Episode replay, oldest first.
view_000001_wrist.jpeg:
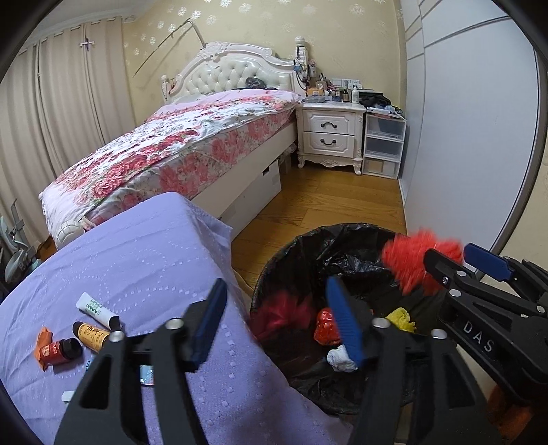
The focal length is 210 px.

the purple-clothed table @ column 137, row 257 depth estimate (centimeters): 20.8
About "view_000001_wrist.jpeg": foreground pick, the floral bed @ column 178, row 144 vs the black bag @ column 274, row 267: black bag
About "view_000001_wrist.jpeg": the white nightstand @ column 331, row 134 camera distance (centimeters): 145.9
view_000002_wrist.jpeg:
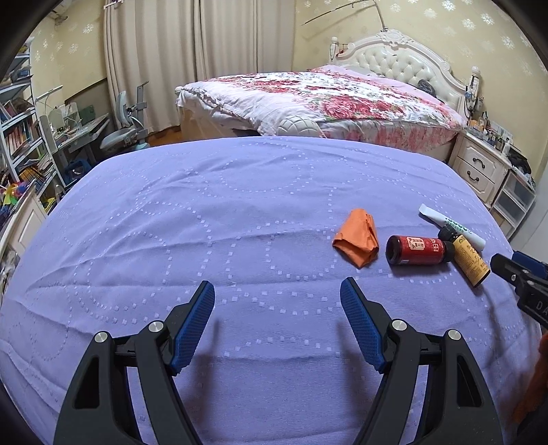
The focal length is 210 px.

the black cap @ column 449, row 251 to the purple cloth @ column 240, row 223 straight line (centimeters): 19.5
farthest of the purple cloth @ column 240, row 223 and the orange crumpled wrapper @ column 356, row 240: purple cloth
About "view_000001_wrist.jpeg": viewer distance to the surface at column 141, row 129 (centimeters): 142.7
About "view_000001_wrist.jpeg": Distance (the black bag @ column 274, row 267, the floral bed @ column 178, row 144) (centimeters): 62.7
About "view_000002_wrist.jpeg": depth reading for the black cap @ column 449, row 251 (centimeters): 14.0
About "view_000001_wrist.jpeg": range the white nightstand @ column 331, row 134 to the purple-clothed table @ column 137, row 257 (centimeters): 157.8
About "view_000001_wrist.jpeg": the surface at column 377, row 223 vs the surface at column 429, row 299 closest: surface at column 429, row 299
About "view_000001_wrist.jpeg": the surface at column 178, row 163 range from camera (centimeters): 63.3
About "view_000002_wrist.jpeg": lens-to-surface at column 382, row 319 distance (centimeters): 7.6
